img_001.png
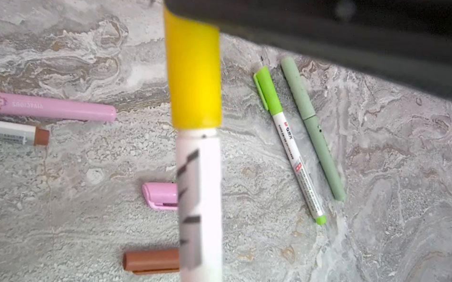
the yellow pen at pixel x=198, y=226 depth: 0.071 meters.
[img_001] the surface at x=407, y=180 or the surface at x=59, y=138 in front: The surface at x=59, y=138.
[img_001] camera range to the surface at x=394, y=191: 0.369 meters.
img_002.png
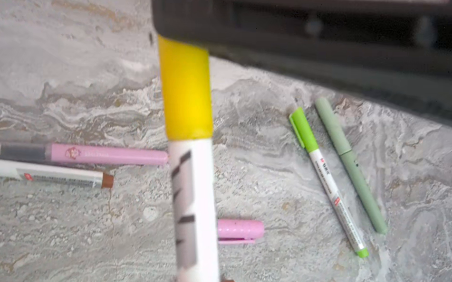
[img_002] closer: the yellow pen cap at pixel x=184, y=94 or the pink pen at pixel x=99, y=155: The yellow pen cap.
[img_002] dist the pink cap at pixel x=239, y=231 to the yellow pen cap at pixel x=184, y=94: 0.187 meters.
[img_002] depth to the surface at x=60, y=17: 0.252 meters.
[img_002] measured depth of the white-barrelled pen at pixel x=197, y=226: 0.072 meters.
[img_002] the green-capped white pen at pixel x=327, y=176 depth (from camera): 0.302 meters.
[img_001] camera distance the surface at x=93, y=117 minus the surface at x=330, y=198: -0.108 meters.
